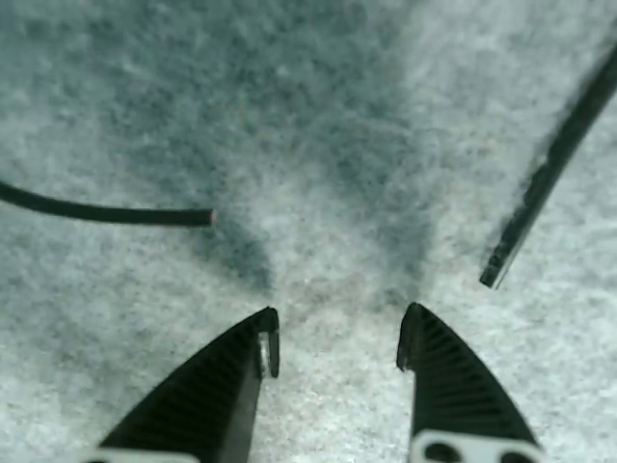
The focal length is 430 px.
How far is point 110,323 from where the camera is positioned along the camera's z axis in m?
0.13

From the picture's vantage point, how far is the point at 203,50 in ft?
0.31

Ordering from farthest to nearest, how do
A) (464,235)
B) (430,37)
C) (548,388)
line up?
(548,388) → (464,235) → (430,37)

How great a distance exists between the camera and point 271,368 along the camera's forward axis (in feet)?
0.36

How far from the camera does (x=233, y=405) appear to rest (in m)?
0.09

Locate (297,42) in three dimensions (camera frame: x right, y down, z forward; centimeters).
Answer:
(-0.5, -4.0, 9.3)

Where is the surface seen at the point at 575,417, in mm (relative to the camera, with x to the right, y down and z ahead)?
(85, 62, 145)

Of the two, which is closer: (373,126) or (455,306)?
(373,126)

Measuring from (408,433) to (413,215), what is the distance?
8.3 centimetres

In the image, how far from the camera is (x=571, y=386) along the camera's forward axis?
0.14 m

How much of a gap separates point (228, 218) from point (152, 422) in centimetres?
5.1

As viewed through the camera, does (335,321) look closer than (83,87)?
No

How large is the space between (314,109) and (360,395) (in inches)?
3.66

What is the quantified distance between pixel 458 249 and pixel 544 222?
2.2 cm

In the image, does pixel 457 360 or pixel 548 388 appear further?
pixel 548 388

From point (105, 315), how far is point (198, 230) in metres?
0.04

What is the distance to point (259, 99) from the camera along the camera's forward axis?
9.9 centimetres

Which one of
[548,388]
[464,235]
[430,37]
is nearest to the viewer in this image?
[430,37]

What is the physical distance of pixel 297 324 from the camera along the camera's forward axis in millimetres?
129

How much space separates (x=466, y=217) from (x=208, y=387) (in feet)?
0.24

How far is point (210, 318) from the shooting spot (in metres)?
0.13

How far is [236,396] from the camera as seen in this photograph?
0.297ft

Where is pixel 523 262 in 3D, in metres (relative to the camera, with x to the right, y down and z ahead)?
(0.055, 0.008, 0.117)
